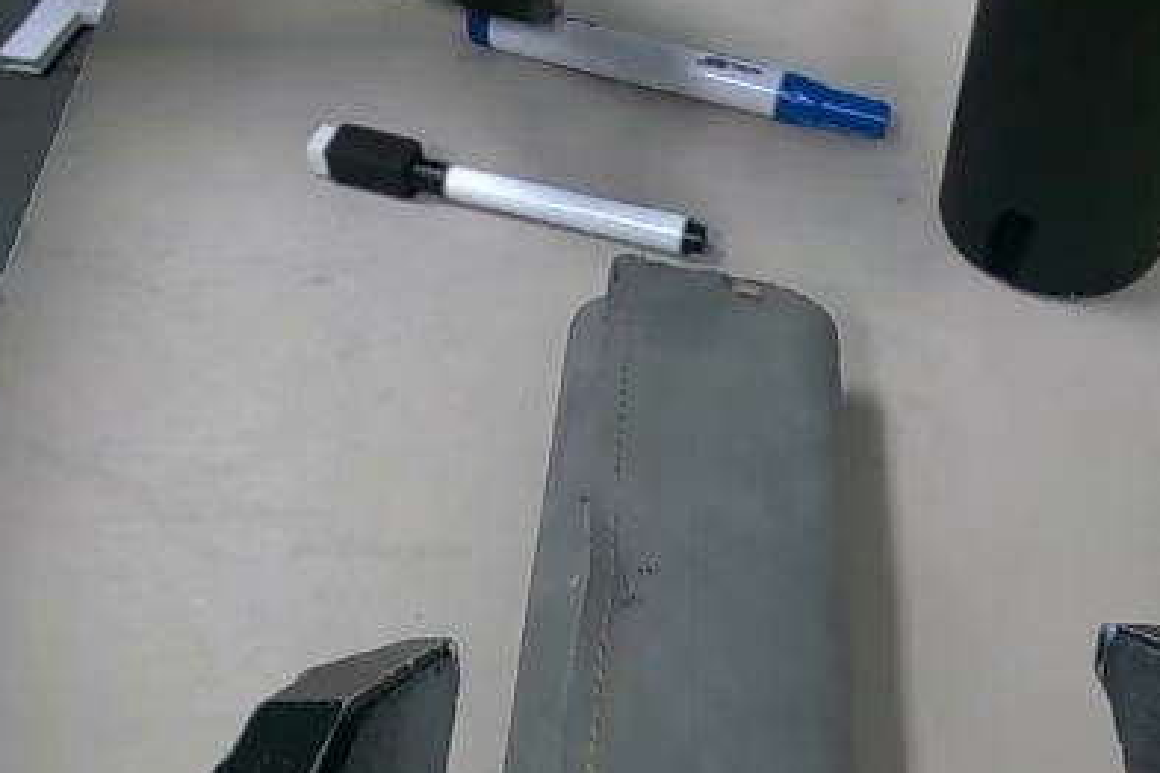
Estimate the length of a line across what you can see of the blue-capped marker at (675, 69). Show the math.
Physical size ≈ 12.4 cm
Opposite edges: (469, 21), (888, 120)
Apparent size = √((888 - 469)² + (120 - 21)²) = 431 px
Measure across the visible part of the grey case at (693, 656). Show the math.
Physical size ≈ 5.6 cm
Opposite edges: (523, 648), (847, 664)
Apparent size = √((847 - 523)² + (664 - 648)²) = 324 px
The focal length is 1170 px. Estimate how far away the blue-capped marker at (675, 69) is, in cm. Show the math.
Depth = focal length × physical size / apparent size = 1170 × 12.4 / 431 = 33.7 cm
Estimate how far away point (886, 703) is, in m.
0.218
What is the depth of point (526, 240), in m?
0.291
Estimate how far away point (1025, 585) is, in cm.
23.2
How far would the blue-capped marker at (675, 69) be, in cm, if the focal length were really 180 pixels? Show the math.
Depth = focal length × physical size / apparent size = 180 × 12.4 / 431 = 5.2 cm
